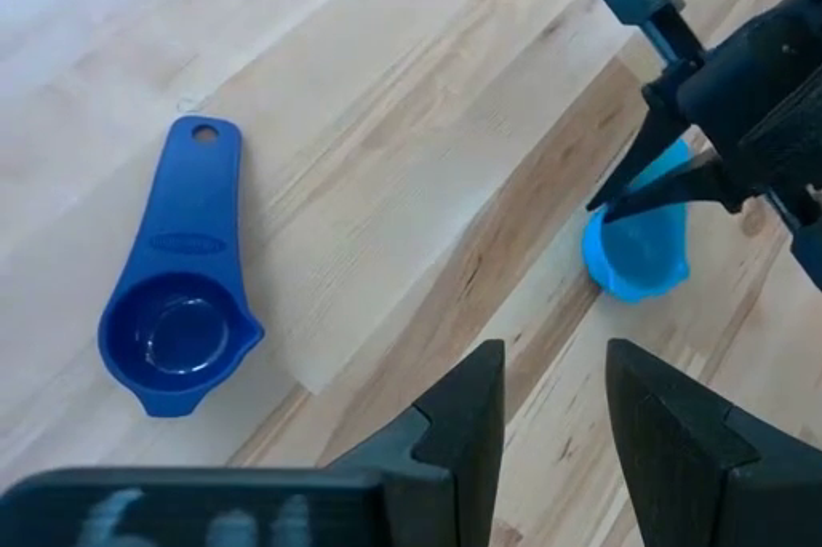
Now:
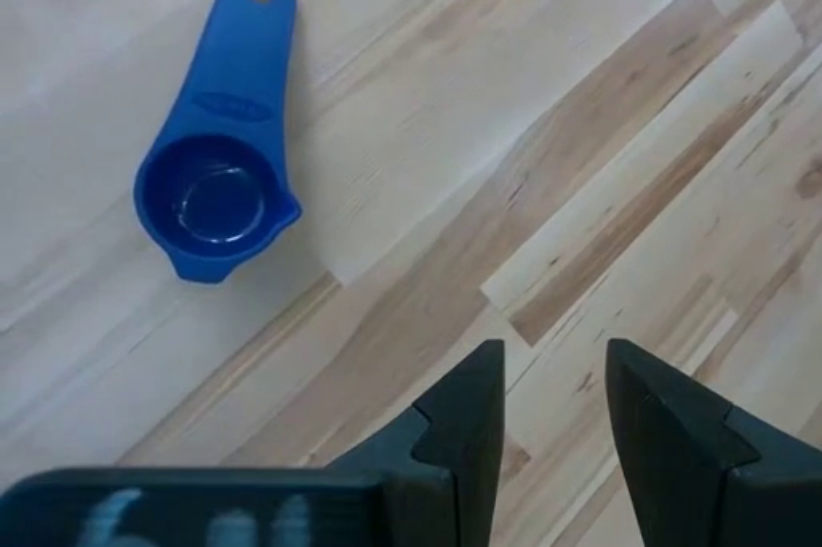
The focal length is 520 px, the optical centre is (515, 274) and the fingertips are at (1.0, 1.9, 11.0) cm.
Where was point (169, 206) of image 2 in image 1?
[134, 347]
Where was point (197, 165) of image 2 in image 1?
[158, 303]
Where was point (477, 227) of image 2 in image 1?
[437, 319]
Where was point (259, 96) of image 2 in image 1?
[212, 229]
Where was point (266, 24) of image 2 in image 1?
[214, 161]
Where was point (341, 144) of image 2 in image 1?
[296, 260]
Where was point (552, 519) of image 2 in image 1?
out of view
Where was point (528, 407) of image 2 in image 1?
[512, 484]
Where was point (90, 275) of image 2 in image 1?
[60, 426]
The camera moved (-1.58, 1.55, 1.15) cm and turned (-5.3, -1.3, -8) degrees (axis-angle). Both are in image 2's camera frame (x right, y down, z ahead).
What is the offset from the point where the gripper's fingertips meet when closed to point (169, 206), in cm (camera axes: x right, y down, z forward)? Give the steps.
Match in image 1: (134, 347)
Lens distortion: small
With the camera's turn undone = (134, 347) rotated by (5.3, 1.3, 8) degrees = (150, 246)
Shift in y = 246 - 206 = 40 px
Pixels from centre = 246 - 274 = -28 px
Depth = (focal length * move down - pixels from centre * move ahead) / shift = (520 * 1.55 - (-28) * 1.15) / 40 = (806 - (-32.2)) / 40 = 838.2 / 40 = 21.0 cm
Right of the camera ≈ -14.2 cm
Down from the camera ≈ -2.8 cm
From the fingertips = (right, down, depth) - fingertips = (-14.2, -2.8, 21.0) - (1.0, 1.9, 11.0) = (-15.2, -4.7, 10.0) cm
Between the fingers? no
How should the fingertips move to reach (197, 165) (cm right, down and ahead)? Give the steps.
Match in image 1: (158, 303)
Lens distortion: small
With the camera's turn undone = (158, 303) rotated by (5.3, 1.3, 8) degrees = (177, 206)
Shift in y = 206 - 165 = 41 px
Pixels from centre = 206 - 274 = -68 px
Depth = (focal length * move down - pixels from centre * move ahead) / shift = (520 * 1.55 - (-68) * 1.15) / 41 = (806 - (-78.2)) / 41 = 884.2 / 41 = 21.6 cm
Right of the camera ≈ -13.4 cm
Down from the camera ≈ -4.6 cm
From the fingertips = (right, down, depth) - fingertips = (-13.4, -4.6, 21.6) - (1.0, 1.9, 11.0) = (-14.4, -6.5, 10.6) cm
Between the fingers? no
